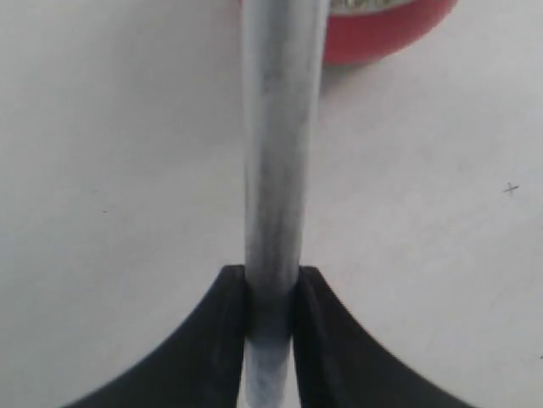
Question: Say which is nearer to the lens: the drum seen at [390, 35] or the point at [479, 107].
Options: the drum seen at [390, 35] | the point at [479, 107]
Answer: the drum seen at [390, 35]

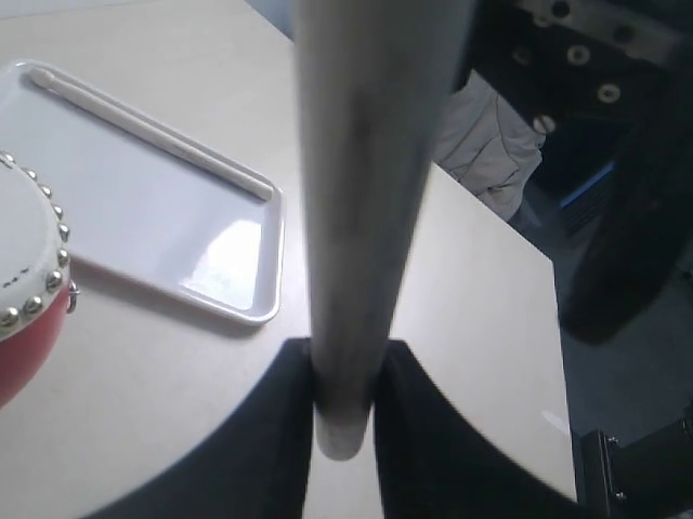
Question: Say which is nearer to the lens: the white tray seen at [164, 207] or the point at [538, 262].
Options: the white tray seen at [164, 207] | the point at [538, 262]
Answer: the white tray seen at [164, 207]

